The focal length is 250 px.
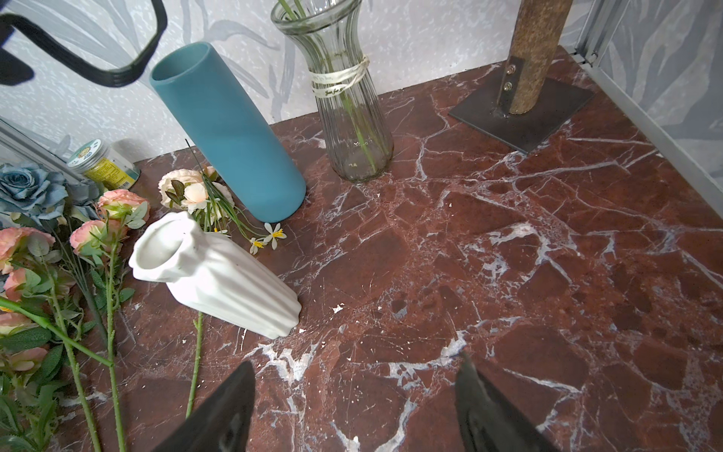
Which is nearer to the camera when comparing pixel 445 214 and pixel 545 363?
pixel 545 363

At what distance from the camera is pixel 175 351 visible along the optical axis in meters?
0.342

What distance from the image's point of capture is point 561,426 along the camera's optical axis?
21.4 cm

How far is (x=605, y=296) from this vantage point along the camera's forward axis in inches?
9.89

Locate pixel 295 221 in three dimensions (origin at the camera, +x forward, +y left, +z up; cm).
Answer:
(40.3, 9.1, 1.0)

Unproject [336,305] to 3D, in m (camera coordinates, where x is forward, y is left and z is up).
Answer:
(0.317, 0.021, -0.090)

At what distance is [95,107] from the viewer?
0.550 m

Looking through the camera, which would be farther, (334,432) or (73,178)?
(73,178)

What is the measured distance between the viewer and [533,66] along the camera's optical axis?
13.04 inches

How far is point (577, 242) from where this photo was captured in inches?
11.10

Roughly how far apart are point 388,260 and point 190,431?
278mm

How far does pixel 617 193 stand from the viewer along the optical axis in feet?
0.977

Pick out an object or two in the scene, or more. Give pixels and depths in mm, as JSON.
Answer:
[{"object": "vase", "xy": [354, 128], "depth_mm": 335}, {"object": "marble", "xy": [509, 255], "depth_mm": 294}]

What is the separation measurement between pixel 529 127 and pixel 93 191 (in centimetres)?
79.7

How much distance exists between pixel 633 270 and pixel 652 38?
1.161 feet

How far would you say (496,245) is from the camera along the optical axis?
0.303 meters

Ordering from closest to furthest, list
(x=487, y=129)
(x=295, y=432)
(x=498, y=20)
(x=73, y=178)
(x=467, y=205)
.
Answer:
(x=295, y=432) < (x=467, y=205) < (x=487, y=129) < (x=498, y=20) < (x=73, y=178)

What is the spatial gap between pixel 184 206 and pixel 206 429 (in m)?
0.449
